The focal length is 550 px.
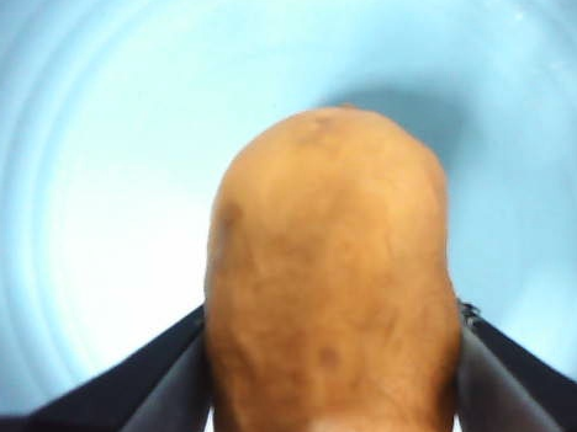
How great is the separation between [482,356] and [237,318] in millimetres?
46

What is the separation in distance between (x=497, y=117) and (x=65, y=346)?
13.9 centimetres

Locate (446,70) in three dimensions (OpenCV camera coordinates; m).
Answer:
(0.042, -0.038, 0.143)

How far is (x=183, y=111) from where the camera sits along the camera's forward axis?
15.6 cm

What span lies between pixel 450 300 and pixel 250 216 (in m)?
0.042

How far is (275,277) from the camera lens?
0.095m

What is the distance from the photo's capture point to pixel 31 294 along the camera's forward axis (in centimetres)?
16.7

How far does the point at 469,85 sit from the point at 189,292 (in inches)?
3.84

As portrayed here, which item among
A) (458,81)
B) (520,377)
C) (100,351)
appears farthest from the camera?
(100,351)

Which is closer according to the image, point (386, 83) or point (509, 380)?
point (509, 380)

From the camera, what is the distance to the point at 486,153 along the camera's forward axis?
0.477ft

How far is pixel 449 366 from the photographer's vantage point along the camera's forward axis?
10.5 cm

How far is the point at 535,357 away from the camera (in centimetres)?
9.9

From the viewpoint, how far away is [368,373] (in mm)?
92

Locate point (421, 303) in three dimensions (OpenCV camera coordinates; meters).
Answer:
(0.024, 0.016, 0.097)

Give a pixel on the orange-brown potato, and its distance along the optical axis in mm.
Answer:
(326, 223), 93 mm

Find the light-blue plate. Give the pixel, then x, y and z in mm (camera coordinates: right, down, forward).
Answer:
[56,160], at (-64, -15, 160)

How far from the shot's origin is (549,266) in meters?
0.147

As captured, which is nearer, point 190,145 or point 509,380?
point 509,380
